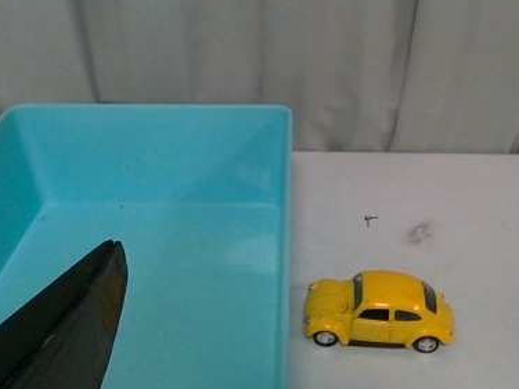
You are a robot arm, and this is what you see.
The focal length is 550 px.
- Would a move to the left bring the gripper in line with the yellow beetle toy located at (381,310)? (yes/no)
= No
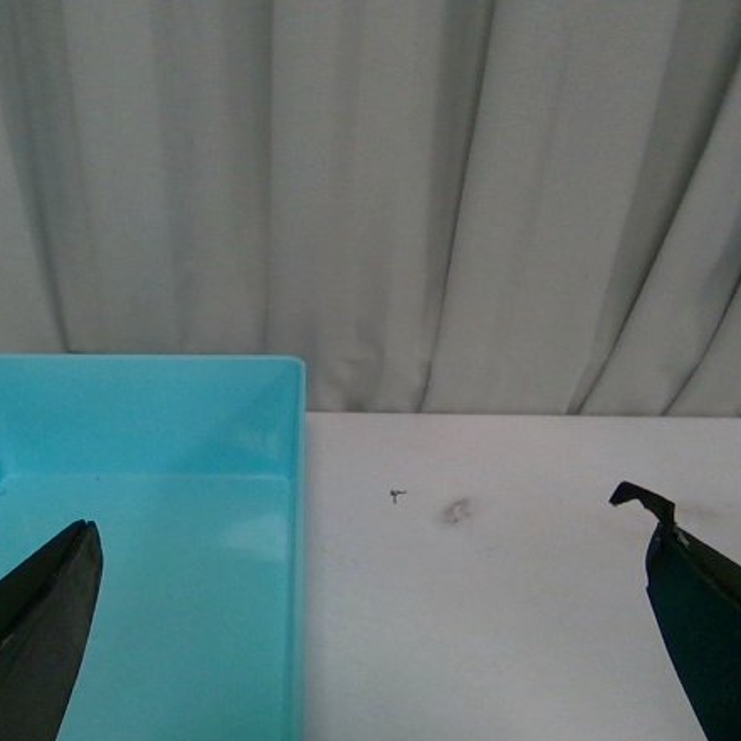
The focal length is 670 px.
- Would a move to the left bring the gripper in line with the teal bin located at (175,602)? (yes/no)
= Yes
